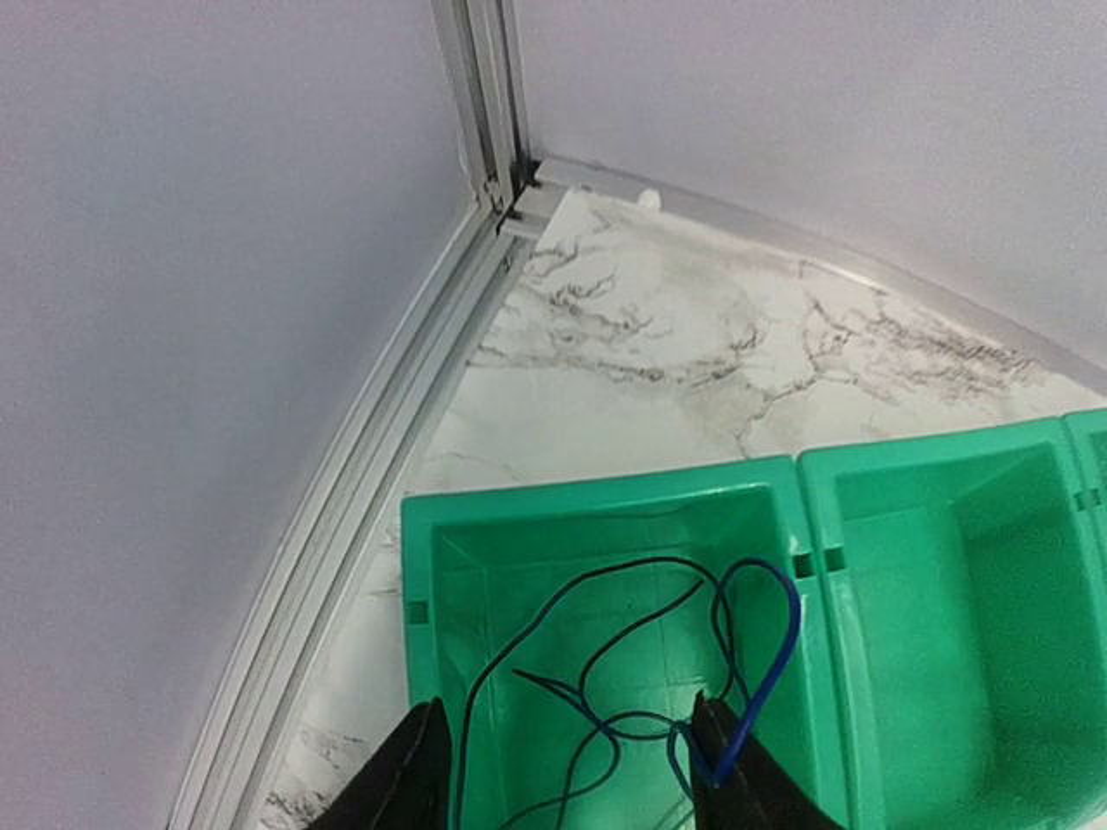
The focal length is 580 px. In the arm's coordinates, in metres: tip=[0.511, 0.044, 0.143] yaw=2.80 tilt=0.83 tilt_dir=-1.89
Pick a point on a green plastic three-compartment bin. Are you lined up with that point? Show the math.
Green plastic three-compartment bin: pixel (940, 699)
Spot straight below the gripper: (581, 693)
Gap right in the picture ≈ 0.158 m
Gap up in the picture ≈ -0.021 m
Picture right, in the arm's axes = (cos(yaw), sin(yaw)) = (cos(2.80), sin(2.80)) = (-0.942, 0.335)
Picture up, in the arm's axes = (-sin(yaw), cos(yaw)) = (-0.335, -0.942)
Move = gap right · picture right + gap up · picture up = 0.158 · (-0.942, 0.335) + (-0.021) · (-0.335, -0.942) = (-0.142, 0.073) m
Goal = tip + move = (0.511, 0.044) + (-0.142, 0.073) = (0.369, 0.117) m
Length of the move = √((-0.142)² + 0.073²) = 0.160 m
Lined up (within 0.02 m)? 0.160 ≥ 0.02, so no
